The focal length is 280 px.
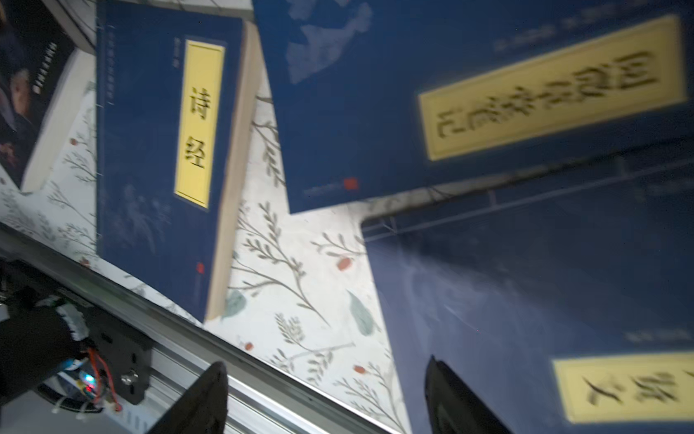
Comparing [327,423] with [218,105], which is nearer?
[218,105]

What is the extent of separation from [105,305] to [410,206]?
0.936 feet

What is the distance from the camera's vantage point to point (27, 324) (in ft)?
0.735

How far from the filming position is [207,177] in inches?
6.86

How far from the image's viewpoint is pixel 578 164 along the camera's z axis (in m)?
0.129

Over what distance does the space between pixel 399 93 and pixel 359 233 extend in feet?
0.248

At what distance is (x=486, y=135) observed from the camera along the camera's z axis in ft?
0.429

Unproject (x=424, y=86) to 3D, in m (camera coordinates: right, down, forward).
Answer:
(0.036, -0.057, 0.134)

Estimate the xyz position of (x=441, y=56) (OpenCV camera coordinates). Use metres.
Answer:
(0.043, -0.068, 0.130)

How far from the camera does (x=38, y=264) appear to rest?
0.263 m

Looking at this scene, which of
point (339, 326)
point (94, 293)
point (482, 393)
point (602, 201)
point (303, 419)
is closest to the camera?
point (602, 201)

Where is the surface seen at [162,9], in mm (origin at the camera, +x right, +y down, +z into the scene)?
(-114, -119, 167)

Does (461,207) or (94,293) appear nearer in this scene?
(461,207)

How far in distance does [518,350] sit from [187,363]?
0.248 meters

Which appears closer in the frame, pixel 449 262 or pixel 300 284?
pixel 449 262

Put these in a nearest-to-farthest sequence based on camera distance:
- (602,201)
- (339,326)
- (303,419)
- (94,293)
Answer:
(602,201) → (339,326) → (303,419) → (94,293)

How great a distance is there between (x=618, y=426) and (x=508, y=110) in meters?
0.149

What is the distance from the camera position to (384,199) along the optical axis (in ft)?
0.537

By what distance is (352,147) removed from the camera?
0.481 feet

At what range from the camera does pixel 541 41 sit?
0.120 meters

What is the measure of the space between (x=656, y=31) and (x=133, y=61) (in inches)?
10.56

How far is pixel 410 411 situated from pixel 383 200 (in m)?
0.117

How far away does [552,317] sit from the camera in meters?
0.141
